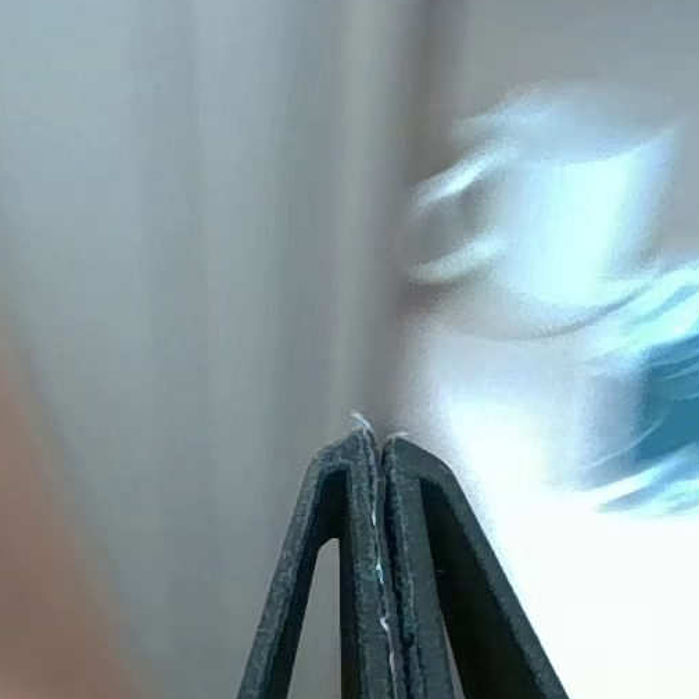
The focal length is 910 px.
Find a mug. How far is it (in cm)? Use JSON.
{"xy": [558, 174], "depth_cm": 43.3}
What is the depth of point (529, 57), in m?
0.509
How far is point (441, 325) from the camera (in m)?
0.485
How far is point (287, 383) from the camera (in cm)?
65.7
